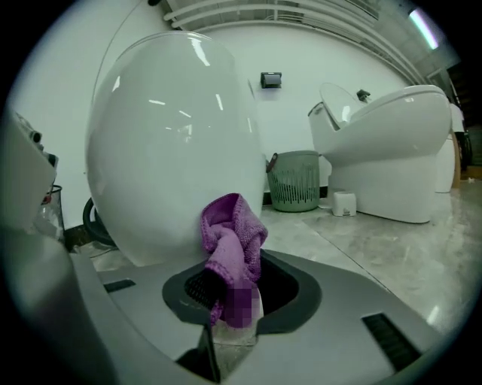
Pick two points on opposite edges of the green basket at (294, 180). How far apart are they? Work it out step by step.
Actual size ≈ 27.7 cm
Opposite edges: (269, 183), (319, 179)
Size in pixels = √((319 - 269)² + (183 - 179)²) = 50 px
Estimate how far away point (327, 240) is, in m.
0.261
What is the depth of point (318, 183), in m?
0.569
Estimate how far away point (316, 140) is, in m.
0.611
